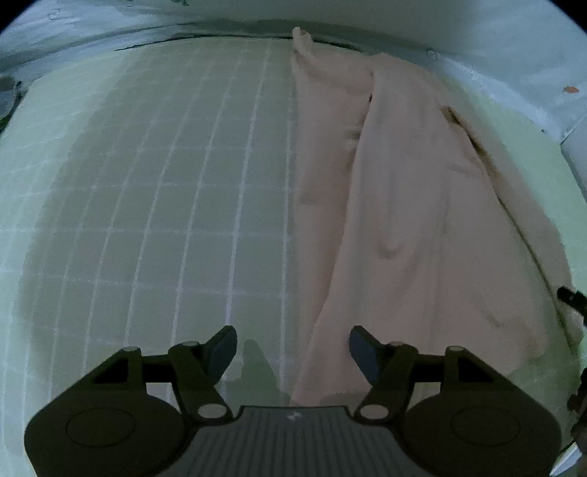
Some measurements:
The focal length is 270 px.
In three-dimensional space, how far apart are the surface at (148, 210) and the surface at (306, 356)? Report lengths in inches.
Estimated: 6.9 inches.
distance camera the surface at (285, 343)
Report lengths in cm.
Its depth is about 18.3 centimetres.
